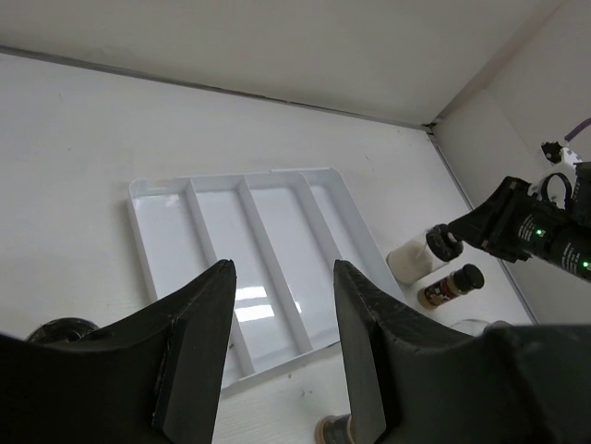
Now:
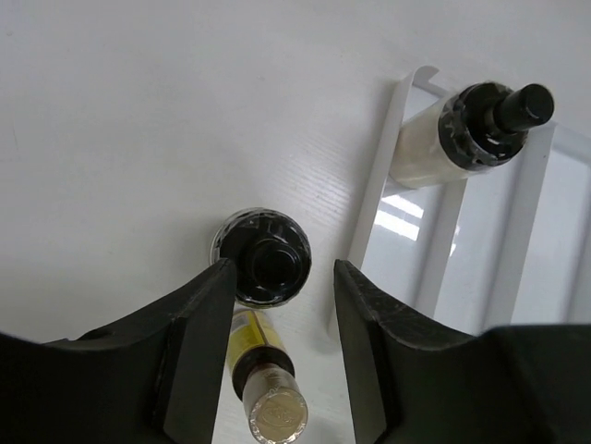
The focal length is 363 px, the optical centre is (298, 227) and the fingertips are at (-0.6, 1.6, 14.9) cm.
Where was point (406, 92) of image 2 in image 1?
[132, 205]
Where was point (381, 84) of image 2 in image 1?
[114, 207]
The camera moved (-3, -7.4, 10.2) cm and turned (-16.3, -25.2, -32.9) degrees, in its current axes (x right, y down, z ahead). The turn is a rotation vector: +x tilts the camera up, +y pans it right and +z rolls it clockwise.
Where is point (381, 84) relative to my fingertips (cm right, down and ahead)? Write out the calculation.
Same point in image 1: (114, 207)
Lens distortion: too large to triangulate
Estimated depth ≈ 34.4 cm
Right of the camera = (x - centre x) * depth / focal length = (381 - 298) * 34.4 / 363 = 7.9 cm
Down from the camera = (y - centre y) * depth / focal length = (84 - 227) * 34.4 / 363 = -13.6 cm
From the fingertips = (right, down, depth) - fingertips = (7.9, -13.6, 34.4) - (-0.6, 1.6, 14.9) = (8.5, -15.2, 19.5) cm
Between the fingers? no
